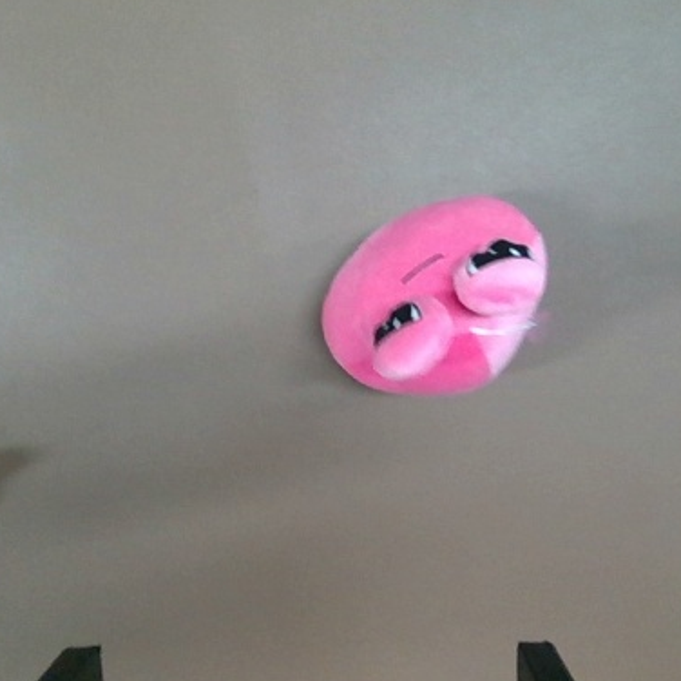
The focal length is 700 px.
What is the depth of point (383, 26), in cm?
58.7
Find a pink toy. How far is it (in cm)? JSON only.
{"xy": [428, 314], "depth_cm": 46.0}
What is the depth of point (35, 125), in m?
0.620
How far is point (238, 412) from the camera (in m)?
0.677
